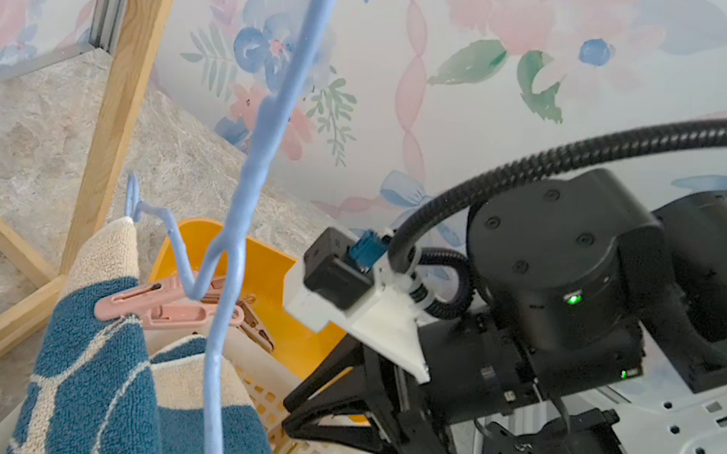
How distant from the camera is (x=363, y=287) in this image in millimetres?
286

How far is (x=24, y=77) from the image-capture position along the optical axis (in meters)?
0.60

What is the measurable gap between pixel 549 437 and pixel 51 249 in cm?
49.7

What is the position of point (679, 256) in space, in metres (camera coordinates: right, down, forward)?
(0.135, 0.012, 0.286)

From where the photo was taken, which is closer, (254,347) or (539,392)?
(539,392)

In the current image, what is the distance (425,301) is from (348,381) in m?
0.07

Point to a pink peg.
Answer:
[158,316]

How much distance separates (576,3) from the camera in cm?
65.1

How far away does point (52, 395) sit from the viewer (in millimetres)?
189

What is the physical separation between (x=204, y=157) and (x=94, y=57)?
0.795 ft

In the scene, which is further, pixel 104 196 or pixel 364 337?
pixel 104 196

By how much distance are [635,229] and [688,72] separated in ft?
1.61

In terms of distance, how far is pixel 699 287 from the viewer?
284 mm

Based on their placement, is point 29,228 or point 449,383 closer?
point 449,383

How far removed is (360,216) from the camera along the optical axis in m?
0.84

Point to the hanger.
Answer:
(211, 431)

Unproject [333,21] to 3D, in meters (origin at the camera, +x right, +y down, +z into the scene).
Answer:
(-0.047, -0.262, 0.710)

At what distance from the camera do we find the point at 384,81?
73.5cm

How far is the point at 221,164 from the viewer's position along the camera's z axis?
72.3 cm
